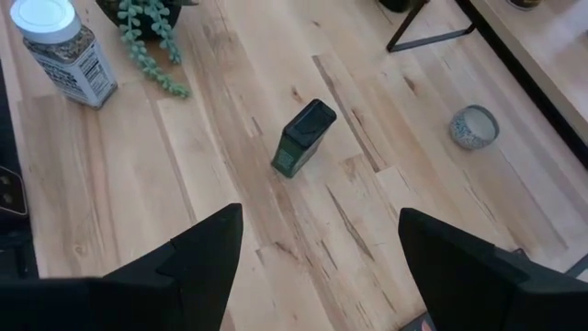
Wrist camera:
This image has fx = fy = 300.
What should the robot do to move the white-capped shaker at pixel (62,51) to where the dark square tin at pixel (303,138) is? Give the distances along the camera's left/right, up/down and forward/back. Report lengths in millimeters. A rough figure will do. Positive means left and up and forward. [-212, -75, 24]
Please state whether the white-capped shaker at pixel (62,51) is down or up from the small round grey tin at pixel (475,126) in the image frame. up
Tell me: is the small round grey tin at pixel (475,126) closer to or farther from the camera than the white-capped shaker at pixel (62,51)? farther
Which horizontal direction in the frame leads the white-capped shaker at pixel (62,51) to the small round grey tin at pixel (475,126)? right
